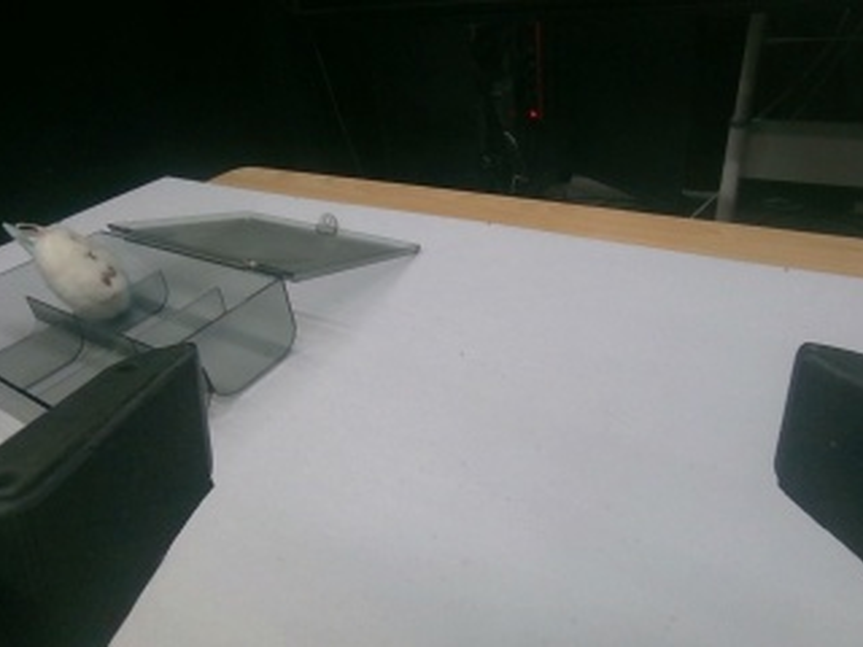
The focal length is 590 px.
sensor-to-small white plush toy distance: 13.8in
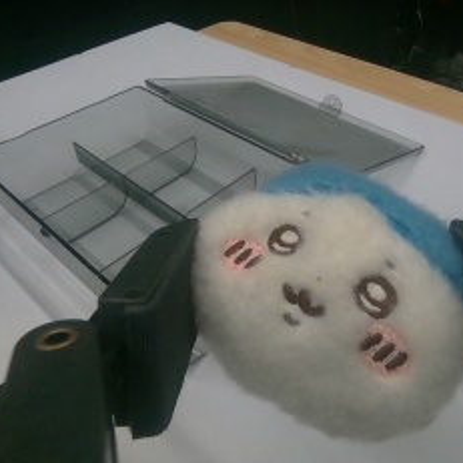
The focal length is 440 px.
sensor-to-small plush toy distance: 2.8in
